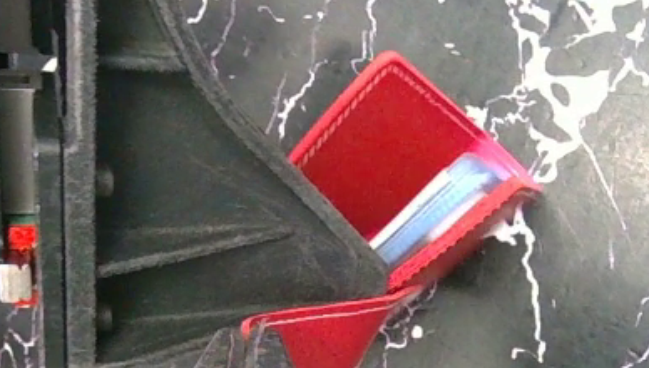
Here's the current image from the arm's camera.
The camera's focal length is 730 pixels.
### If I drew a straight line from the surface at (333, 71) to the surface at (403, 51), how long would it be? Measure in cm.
2.8 centimeters

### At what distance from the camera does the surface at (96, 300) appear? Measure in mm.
142 millimeters

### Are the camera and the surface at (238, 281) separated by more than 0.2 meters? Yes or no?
no

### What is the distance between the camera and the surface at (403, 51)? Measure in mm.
275 millimeters

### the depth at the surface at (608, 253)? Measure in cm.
23.7 centimeters

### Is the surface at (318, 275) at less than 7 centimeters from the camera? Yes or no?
no

